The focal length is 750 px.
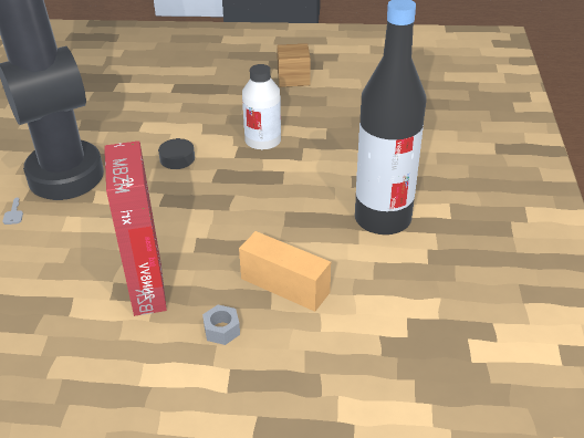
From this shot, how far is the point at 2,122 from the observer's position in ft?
3.92

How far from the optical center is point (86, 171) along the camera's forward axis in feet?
3.40

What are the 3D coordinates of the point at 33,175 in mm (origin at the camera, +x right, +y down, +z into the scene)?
(-359, -61, 1030)

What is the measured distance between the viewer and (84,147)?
1079mm

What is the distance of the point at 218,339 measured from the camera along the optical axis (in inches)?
33.08

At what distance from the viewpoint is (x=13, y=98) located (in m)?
0.93

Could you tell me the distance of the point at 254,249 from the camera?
0.89 metres

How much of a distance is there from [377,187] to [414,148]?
67 millimetres

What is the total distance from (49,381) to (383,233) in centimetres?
44.8

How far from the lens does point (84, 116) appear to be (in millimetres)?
1205

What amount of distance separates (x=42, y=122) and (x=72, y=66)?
0.09 meters

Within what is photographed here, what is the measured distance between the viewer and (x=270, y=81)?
1.08m

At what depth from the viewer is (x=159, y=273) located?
84.2 cm

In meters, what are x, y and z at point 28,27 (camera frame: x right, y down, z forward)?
(-0.326, -0.237, 0.914)

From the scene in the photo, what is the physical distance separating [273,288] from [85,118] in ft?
1.63

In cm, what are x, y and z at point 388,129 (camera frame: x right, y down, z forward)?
(11.2, -10.3, 87.5)

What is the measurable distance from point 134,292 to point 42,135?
0.29 meters

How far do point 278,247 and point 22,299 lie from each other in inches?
12.50
